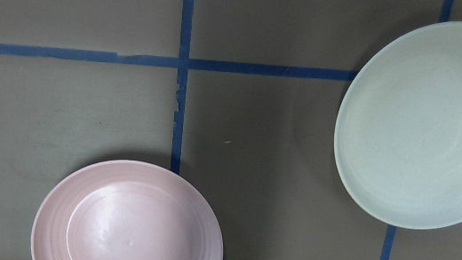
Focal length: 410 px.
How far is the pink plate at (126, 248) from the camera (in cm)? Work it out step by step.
True size ≈ 20.3 cm
Edges: (31, 246), (222, 246)
Size in pixels = 222 - 31 = 191 px
Depth = focal length * true size / size in pixels = 410 * 20.3 / 191 = 43.6 cm
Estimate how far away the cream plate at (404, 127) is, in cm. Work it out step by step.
True size ≈ 18.5 cm
Edges: (398, 37), (398, 226)
Size in pixels = 226 - 37 = 189 px
Depth = focal length * true size / size in pixels = 410 * 18.5 / 189 = 40.1 cm
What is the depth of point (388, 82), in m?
0.399
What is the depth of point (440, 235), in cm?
45.6
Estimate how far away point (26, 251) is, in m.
0.462
